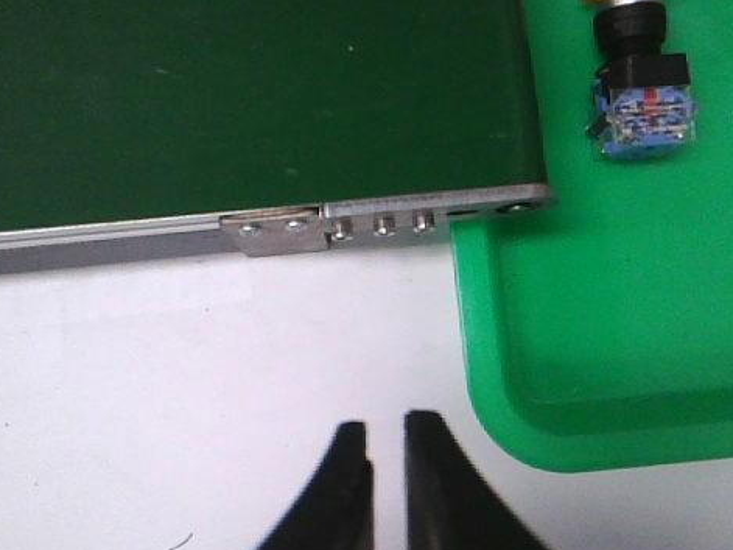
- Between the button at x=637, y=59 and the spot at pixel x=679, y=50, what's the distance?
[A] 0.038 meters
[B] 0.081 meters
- A
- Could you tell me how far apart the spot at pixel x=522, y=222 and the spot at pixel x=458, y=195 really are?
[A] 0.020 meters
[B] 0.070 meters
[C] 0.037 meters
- B
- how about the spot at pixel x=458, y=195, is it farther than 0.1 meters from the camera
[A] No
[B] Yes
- B
